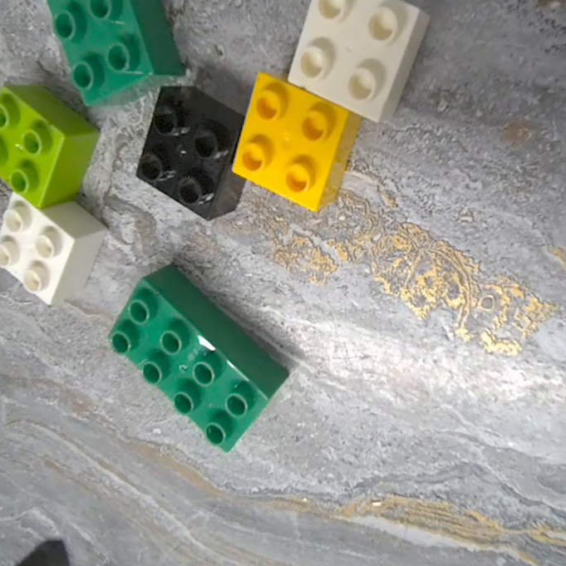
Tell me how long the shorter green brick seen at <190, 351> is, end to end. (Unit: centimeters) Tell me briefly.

Approximately 6.2 cm.

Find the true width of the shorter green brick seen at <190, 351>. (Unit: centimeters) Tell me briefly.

Close to 3.6 cm.

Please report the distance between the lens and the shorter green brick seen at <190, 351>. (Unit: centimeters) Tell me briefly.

It's 20.8 cm away.

